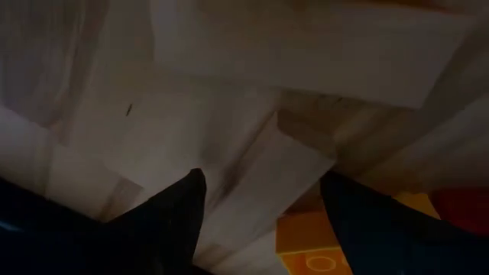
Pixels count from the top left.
nearer to end effector the orange studded brick seen at column 313, row 244 vs the plain tan wooden block seen at column 263, row 183: plain tan wooden block
